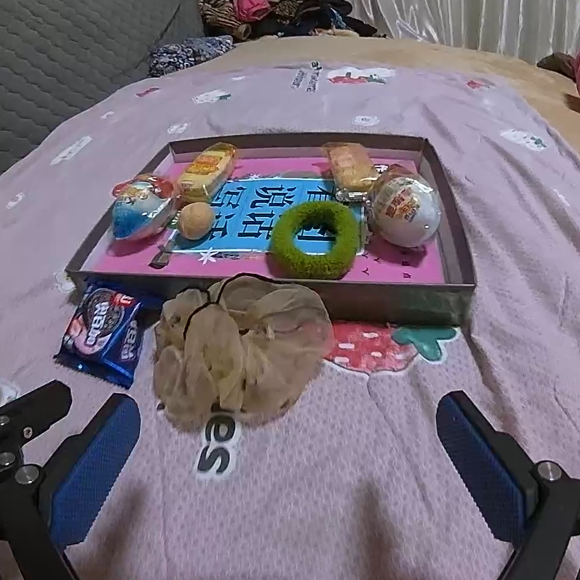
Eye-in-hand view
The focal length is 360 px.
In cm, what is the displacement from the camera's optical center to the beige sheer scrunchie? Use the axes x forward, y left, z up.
(16.9, 2.3, -2.6)
